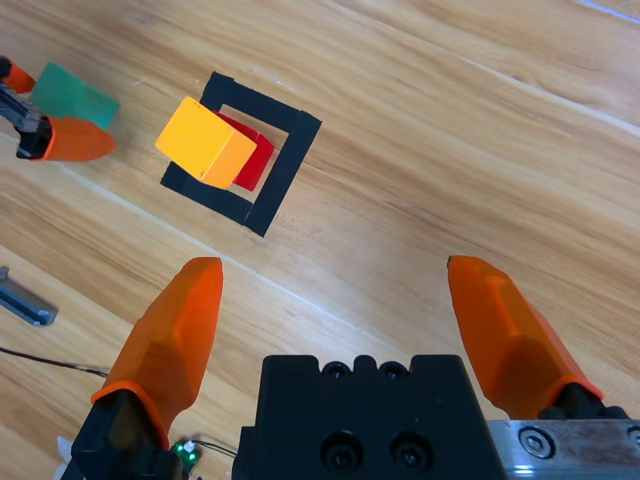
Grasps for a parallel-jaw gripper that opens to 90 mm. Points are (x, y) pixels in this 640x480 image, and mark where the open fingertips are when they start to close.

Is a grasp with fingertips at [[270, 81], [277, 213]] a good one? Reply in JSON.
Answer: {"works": false, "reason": "slips"}

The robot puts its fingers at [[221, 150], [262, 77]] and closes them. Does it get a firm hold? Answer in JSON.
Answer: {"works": false, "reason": "finger_hits_object"}

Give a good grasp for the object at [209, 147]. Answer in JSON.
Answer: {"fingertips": [[215, 88], [220, 216]]}

